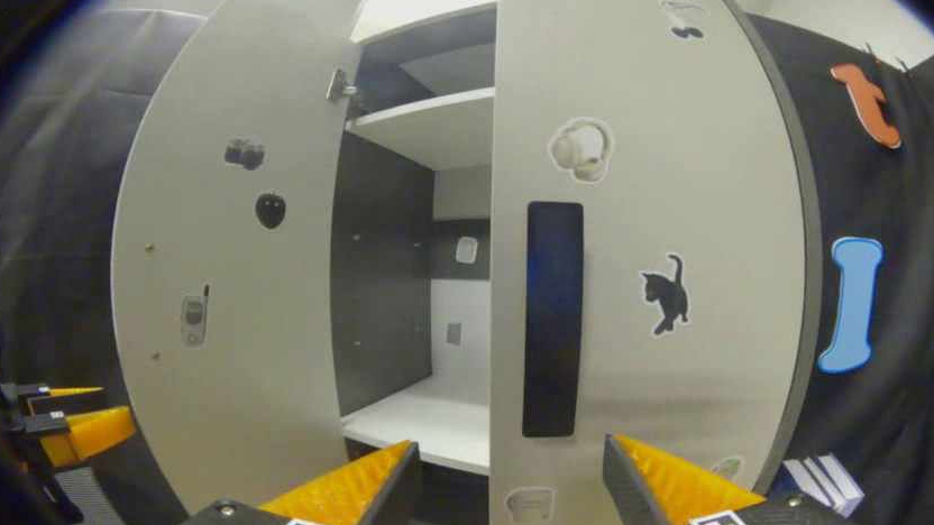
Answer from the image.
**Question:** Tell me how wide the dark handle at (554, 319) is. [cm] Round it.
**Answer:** 4 cm

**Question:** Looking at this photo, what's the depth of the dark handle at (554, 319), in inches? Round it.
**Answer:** 9 in

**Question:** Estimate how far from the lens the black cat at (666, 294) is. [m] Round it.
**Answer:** 0.23 m

